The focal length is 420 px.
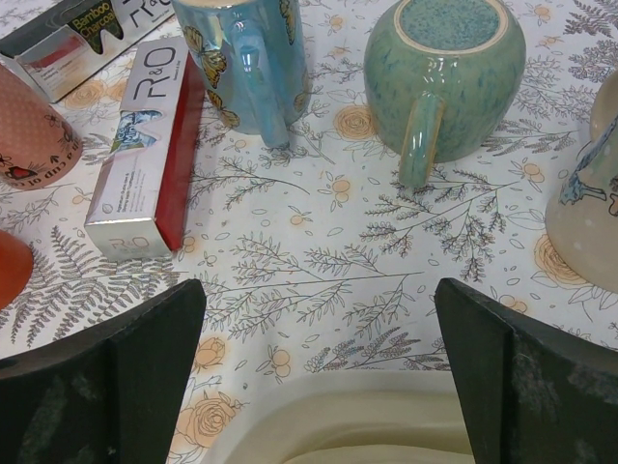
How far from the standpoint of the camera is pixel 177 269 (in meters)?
0.290

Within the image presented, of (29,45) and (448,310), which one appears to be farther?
(29,45)

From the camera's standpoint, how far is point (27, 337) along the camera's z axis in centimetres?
27.7

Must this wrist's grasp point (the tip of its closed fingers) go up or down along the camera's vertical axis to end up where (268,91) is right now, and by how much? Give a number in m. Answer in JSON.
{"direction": "up", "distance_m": 0.108}

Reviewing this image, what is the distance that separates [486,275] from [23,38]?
0.425 meters

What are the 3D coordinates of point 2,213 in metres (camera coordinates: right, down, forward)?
(-0.242, -0.015, 0.334)

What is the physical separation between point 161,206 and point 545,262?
0.817 feet

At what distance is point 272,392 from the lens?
241 millimetres

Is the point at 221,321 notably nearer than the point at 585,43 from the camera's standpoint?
Yes

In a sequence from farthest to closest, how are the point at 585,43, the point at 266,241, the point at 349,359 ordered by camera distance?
the point at 585,43, the point at 266,241, the point at 349,359

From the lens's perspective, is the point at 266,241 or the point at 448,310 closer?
the point at 448,310

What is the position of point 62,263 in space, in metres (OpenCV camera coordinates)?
(-0.177, 0.023, 0.303)

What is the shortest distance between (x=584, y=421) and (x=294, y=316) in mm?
207

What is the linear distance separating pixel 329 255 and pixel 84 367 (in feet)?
0.694

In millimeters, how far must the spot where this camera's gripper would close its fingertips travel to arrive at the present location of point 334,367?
112

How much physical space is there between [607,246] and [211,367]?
0.238 metres

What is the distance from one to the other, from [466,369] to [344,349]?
13.6 cm

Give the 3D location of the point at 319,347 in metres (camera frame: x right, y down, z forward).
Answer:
(0.006, 0.070, 0.251)

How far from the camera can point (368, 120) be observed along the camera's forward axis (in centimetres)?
34.1

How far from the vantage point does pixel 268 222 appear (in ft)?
0.987

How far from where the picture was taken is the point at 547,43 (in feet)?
1.188

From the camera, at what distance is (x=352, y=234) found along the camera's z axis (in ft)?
0.944

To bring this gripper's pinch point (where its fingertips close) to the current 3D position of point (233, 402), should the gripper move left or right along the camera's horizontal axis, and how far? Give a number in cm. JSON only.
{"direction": "left", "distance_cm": 4.7}

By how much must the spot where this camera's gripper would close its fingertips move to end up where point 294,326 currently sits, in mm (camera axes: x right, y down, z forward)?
(-12, 39, 110)

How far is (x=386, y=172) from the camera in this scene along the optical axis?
0.311 m

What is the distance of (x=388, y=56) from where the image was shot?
260 millimetres

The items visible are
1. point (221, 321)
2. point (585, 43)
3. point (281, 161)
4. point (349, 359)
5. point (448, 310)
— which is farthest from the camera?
point (585, 43)
